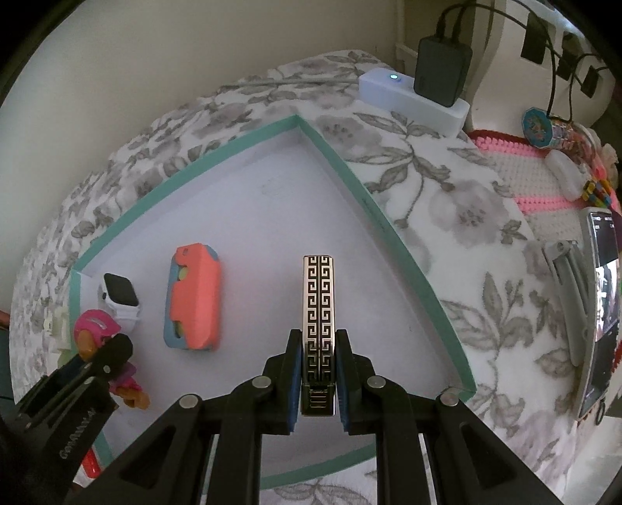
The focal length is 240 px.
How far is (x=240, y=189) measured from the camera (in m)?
0.183

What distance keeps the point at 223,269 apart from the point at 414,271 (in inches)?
4.95

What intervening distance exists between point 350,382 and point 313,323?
0.038 meters

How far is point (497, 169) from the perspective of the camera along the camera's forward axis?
17.0 centimetres

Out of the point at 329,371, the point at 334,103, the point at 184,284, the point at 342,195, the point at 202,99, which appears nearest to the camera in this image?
the point at 329,371

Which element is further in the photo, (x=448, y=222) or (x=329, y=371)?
(x=448, y=222)

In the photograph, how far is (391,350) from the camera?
13.0 cm

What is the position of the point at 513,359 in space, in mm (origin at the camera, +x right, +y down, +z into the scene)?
(137, 59, 115)

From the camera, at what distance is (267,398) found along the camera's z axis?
73 millimetres

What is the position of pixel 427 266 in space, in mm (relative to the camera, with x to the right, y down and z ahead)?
(74, -5, 146)

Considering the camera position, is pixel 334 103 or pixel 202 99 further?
pixel 202 99

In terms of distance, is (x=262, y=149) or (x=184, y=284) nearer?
(x=184, y=284)

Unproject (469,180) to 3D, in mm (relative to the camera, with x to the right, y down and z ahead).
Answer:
(132, -80, 162)

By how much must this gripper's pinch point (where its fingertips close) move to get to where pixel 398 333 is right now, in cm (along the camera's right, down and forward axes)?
(4.8, -0.1, 0.3)

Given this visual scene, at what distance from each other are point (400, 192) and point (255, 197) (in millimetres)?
112

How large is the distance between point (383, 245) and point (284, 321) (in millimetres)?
78

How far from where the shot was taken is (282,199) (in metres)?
0.174

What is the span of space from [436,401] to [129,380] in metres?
0.186

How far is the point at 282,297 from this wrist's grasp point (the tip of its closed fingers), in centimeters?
3.7

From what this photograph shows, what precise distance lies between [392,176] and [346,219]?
0.188 feet

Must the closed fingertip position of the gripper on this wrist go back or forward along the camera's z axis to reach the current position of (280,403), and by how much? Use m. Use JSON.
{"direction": "back", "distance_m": 0.057}

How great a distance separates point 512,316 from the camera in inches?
4.90

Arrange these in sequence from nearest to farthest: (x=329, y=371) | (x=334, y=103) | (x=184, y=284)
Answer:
(x=329, y=371)
(x=184, y=284)
(x=334, y=103)

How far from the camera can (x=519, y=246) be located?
13.8cm

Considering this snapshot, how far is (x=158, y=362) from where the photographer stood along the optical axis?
147mm

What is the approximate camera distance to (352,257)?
0.152m

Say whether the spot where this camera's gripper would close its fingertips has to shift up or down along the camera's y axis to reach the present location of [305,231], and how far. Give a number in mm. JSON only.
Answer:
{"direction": "up", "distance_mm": 66}
